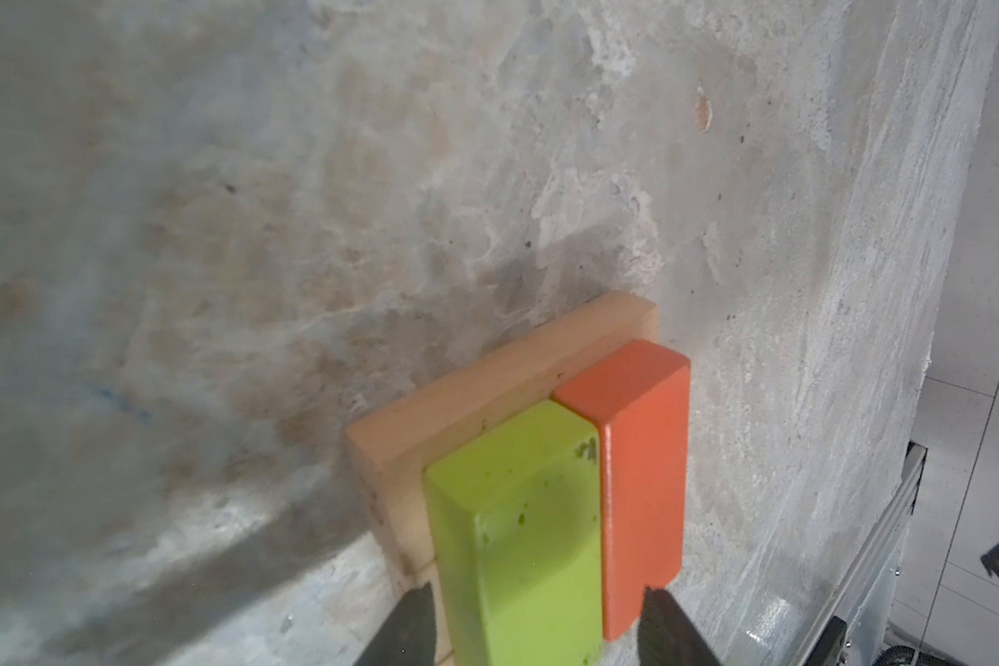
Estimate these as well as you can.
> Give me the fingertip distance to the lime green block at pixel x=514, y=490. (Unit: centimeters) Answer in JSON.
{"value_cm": 2.5}
